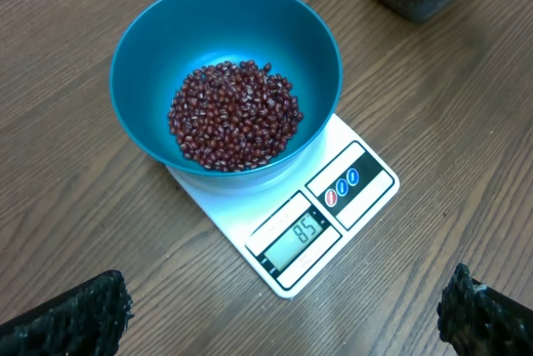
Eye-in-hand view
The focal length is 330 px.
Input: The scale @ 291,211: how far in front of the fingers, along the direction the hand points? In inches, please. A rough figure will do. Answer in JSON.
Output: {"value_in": 7}
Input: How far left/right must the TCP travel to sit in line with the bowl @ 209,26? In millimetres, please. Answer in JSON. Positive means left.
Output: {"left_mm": 71}
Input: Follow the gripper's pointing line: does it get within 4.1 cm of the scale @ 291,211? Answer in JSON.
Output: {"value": false}
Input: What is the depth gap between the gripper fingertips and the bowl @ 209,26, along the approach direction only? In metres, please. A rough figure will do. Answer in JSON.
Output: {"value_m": 0.24}
